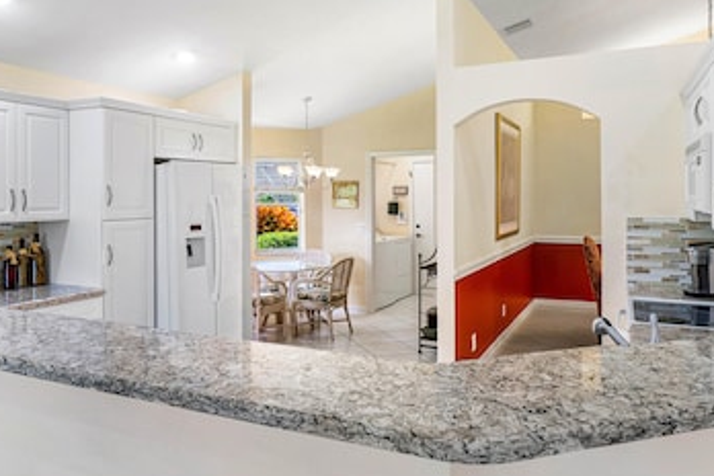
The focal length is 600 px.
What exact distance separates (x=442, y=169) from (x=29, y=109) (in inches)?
112

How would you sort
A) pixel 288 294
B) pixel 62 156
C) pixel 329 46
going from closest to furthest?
1. pixel 62 156
2. pixel 329 46
3. pixel 288 294

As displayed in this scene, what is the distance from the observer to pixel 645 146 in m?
4.08

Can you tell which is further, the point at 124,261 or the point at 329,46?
the point at 329,46

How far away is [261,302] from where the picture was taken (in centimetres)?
626

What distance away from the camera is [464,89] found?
4.40 meters

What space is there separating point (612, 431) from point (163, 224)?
12.8 feet

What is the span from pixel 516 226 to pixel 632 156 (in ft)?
9.35

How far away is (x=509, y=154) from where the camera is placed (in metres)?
6.42

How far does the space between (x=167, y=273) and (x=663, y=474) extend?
3706 millimetres

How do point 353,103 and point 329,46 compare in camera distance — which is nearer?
point 329,46

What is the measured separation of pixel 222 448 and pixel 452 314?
3.31 m

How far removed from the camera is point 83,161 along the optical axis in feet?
12.8

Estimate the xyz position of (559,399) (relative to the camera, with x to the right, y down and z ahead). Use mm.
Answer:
(337, 270, 1025)

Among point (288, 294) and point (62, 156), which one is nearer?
point (62, 156)

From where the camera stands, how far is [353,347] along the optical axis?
607 centimetres

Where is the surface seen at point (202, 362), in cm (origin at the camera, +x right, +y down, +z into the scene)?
(-33, 26, 126)

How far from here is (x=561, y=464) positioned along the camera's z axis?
117 centimetres

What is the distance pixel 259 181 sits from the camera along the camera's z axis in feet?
26.1

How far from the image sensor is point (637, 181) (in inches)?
163

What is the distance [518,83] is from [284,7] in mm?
1745

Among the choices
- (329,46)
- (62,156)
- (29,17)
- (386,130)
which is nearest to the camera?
(29,17)

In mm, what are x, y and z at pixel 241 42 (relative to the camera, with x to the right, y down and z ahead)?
(-845, -1419, 4229)
